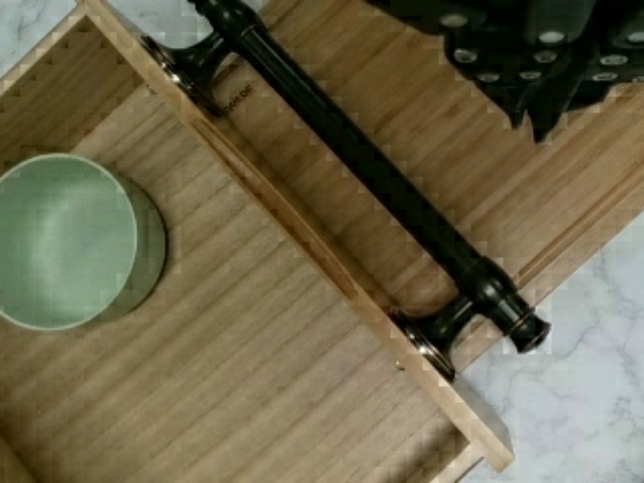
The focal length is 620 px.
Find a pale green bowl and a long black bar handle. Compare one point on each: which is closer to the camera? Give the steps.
Pale green bowl: pixel (59, 240), depth ≈ 44.2 cm
Long black bar handle: pixel (375, 176), depth ≈ 37.5 cm
Comparison: 37.5 < 44.2
Answer: long black bar handle
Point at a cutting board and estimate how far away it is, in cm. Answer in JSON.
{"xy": [596, 172], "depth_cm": 43.5}
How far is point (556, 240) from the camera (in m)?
0.43
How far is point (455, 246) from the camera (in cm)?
36.6
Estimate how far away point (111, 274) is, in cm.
43.6
